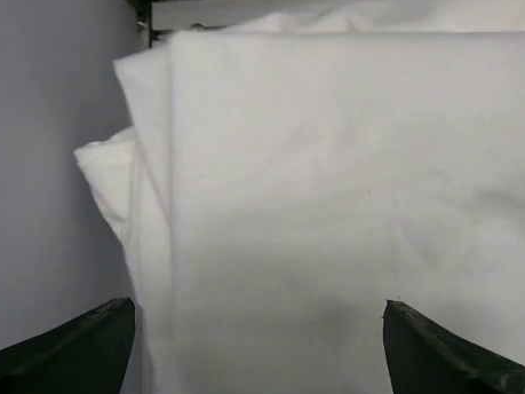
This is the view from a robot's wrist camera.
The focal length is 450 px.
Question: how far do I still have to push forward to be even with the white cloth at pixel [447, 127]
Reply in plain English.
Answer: The white cloth at pixel [447, 127]: 8.3cm.

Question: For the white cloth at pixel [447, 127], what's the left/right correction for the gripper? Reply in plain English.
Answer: Roughly 7.9cm to the right for the white cloth at pixel [447, 127].

